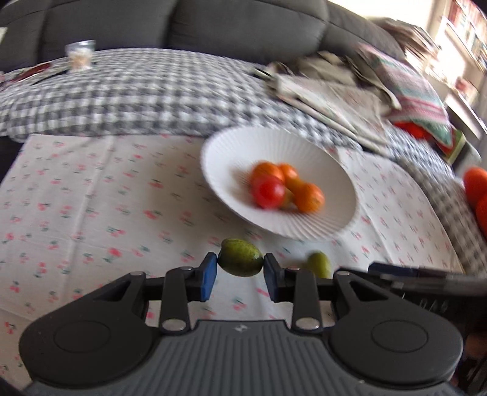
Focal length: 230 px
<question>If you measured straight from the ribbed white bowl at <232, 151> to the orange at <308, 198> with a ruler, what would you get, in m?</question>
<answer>Around 0.124 m, point to point.</answer>
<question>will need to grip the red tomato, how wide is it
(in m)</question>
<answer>I'd put it at 0.038 m.</answer>
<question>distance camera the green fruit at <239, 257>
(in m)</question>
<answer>The depth is 0.142 m.</answer>
